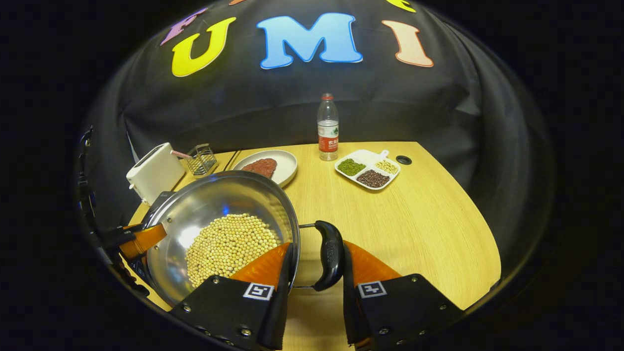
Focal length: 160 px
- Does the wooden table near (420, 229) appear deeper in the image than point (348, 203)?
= Nope
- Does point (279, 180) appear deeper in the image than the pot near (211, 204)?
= Yep
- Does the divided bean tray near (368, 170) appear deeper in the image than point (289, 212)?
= Yep
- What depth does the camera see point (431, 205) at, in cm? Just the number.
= 29
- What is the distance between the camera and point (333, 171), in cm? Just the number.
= 45
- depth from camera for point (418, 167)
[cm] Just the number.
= 42
